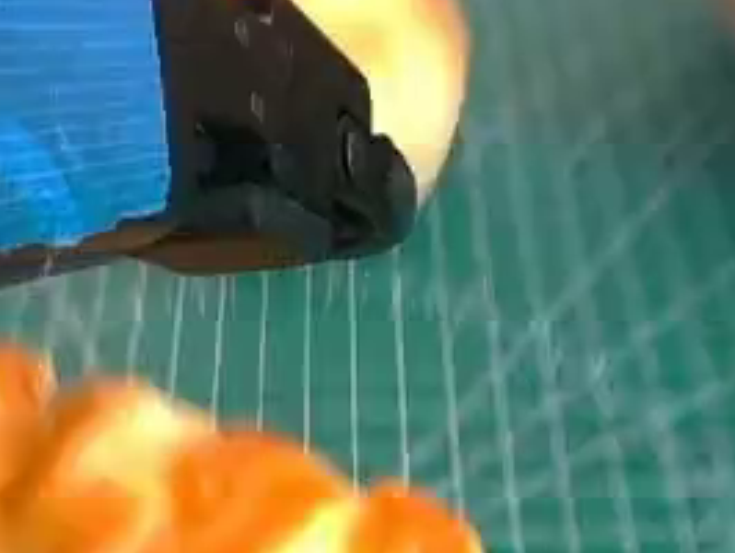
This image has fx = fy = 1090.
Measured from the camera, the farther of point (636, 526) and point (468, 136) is point (468, 136).
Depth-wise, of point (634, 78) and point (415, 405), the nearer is point (415, 405).
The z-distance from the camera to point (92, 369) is 23.0 centimetres.
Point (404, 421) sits 22.0 centimetres from the camera.
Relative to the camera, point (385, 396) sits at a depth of 22.4 centimetres.
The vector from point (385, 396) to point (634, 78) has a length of 11.4 centimetres.
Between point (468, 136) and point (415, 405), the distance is 8.2 centimetres.
